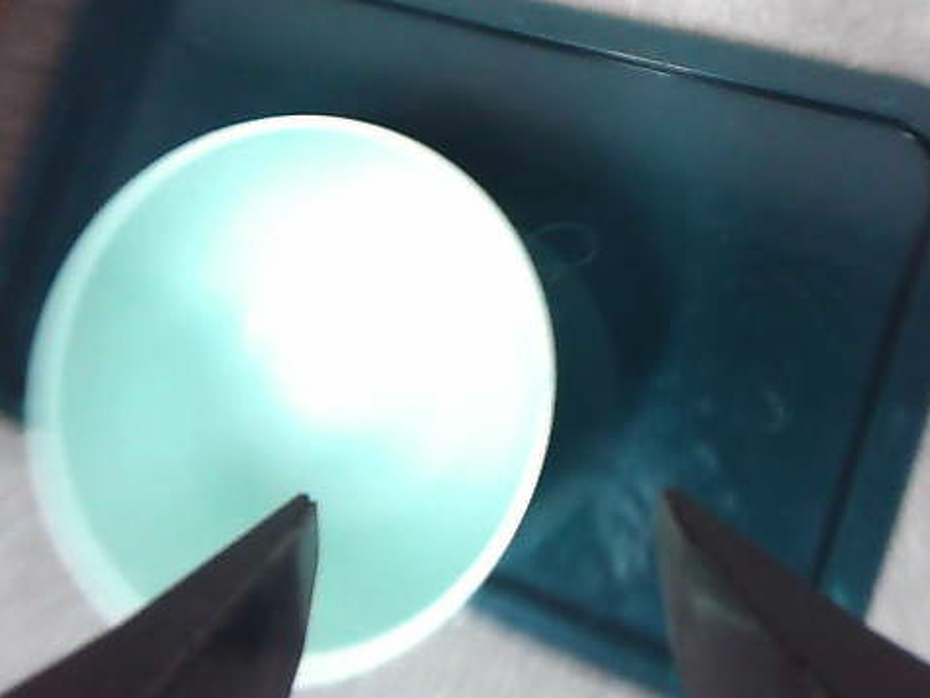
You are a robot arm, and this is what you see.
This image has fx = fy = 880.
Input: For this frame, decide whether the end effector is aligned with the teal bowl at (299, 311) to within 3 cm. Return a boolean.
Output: false
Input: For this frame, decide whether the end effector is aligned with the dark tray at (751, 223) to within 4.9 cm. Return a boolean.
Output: false
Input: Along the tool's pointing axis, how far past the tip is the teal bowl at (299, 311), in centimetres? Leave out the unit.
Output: 12.9
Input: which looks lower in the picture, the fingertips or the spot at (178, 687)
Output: the spot at (178, 687)
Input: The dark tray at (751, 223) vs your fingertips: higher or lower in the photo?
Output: higher
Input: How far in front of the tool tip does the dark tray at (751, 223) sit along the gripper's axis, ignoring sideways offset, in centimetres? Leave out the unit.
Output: 11.6
